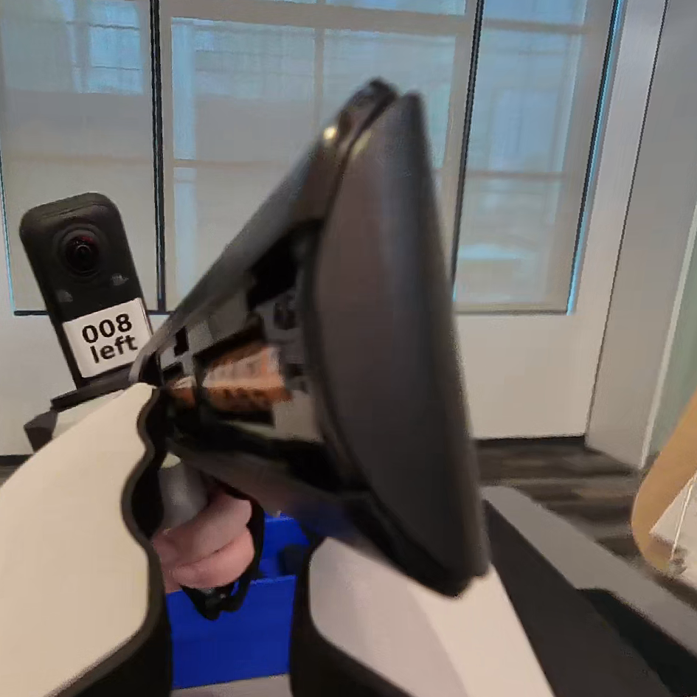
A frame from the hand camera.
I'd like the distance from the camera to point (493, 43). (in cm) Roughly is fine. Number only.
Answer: 333
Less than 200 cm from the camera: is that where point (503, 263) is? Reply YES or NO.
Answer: NO
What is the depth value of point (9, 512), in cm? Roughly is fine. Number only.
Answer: 8
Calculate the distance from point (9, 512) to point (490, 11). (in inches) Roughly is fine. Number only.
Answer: 144
